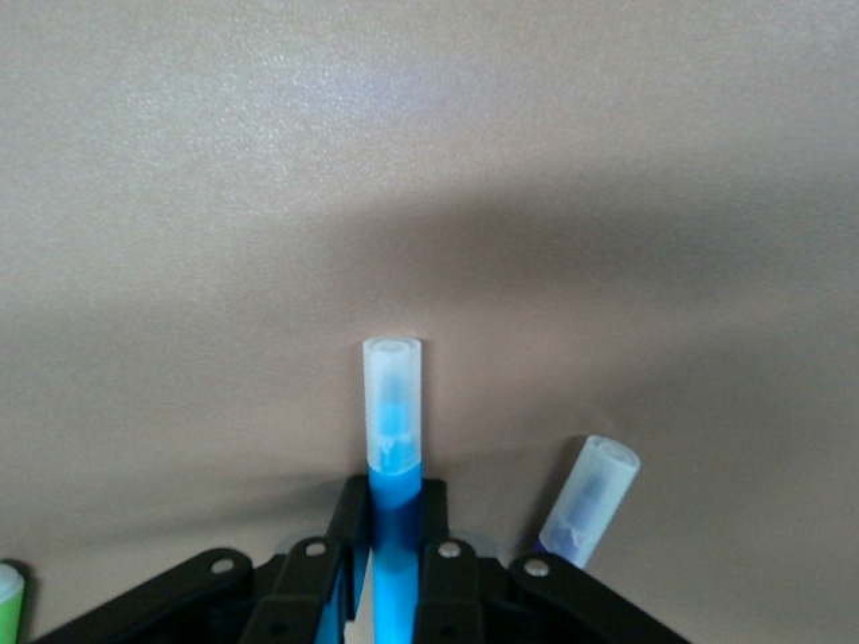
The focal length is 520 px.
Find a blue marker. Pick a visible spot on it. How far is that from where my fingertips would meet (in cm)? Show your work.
Where the fingertips would meet: at (398, 513), depth ≈ 16.4 cm
Blue marker: at (392, 358), depth ≈ 13.8 cm
Forward = object depth - fingertip depth = 13.8 - 16.4 = -2.6 cm
Right of the fingertips ≈ 0.0 cm
Down from the fingertips ≈ -5.1 cm
Total distance = √(forward² + right² + down²) = √((-2.6)² + 0.0² + (-5.1)²) = 5.7 cm
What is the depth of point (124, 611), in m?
0.10
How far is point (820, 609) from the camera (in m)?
0.16
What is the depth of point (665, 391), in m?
0.14
